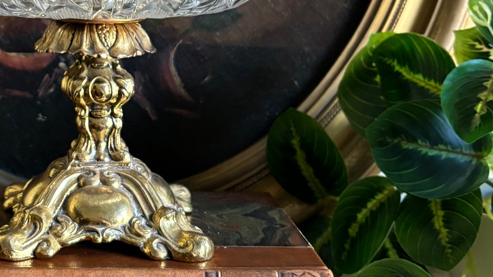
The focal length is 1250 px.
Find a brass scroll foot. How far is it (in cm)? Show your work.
Pixel: (98, 165)
Opposite edges: (90, 24), (103, 241)
Size in pixels = √((103 - 90)² + (241 - 24)²) = 217 px
Actual size ≈ 10.1 cm
Depth = focal length · actual size / size in pixels = 1250 · 10.1 / 217 = 58.2 cm
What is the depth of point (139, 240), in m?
0.556
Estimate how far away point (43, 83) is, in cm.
73.4
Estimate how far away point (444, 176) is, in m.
0.571
